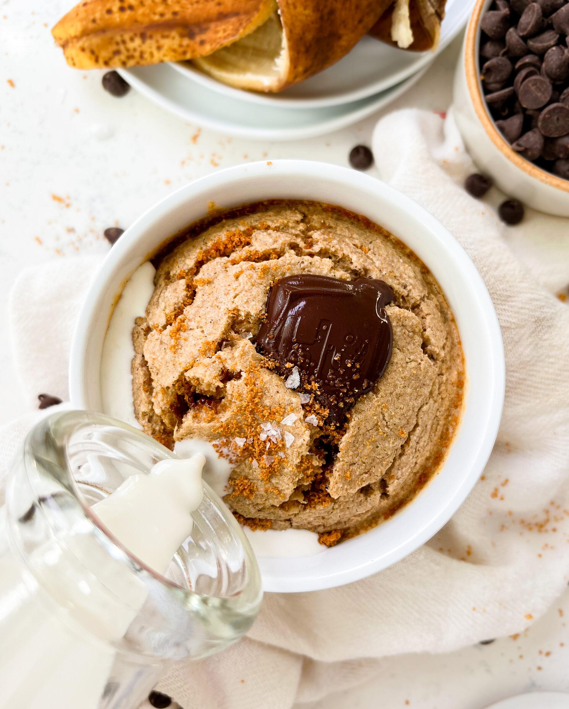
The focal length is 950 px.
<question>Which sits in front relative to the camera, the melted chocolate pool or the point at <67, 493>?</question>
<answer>point at <67, 493></answer>
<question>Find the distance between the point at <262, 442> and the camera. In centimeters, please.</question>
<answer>26.6</answer>
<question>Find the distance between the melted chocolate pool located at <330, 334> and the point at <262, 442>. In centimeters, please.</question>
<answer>3.6</answer>
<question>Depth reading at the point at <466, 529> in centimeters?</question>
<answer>33.8</answer>
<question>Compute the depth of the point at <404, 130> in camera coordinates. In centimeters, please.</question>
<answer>33.3</answer>
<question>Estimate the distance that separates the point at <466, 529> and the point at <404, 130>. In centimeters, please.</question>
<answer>14.2</answer>
